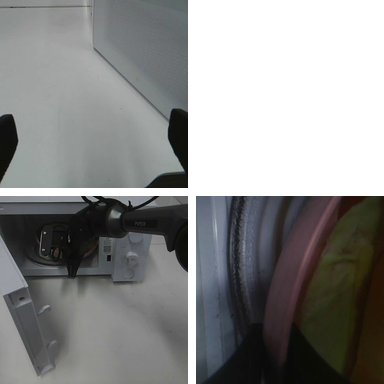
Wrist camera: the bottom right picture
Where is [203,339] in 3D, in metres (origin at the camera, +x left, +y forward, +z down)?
(0.063, 0.169, 0.036)

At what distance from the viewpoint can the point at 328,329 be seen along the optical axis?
0.411 ft

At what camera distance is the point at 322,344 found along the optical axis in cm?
12.5

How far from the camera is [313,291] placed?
0.393ft

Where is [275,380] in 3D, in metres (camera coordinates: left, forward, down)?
(0.006, 0.093, 0.035)

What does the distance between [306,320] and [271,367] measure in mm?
34

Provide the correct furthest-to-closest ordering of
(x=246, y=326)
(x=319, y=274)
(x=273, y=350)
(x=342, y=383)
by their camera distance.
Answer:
(x=246, y=326) → (x=319, y=274) → (x=273, y=350) → (x=342, y=383)

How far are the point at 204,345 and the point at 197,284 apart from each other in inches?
1.76

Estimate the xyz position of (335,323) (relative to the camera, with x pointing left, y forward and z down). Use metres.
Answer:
(-0.023, 0.126, 0.018)

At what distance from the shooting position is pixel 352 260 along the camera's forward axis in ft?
0.406

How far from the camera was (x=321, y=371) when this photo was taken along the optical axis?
3.06 inches

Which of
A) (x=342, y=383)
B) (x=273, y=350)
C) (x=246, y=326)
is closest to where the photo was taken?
(x=342, y=383)

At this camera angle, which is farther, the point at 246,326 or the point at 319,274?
the point at 246,326

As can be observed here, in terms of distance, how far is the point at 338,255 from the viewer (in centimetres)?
12.1

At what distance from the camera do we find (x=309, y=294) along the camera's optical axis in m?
0.119

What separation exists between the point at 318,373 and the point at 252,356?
2.4 centimetres

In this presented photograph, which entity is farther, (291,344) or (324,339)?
(324,339)

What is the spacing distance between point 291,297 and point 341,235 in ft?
0.160

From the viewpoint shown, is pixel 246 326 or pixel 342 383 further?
pixel 246 326

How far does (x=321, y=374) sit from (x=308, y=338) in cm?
4.7

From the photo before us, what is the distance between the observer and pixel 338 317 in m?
0.127

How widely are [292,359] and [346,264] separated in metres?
0.059

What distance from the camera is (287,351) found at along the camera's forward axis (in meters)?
0.093
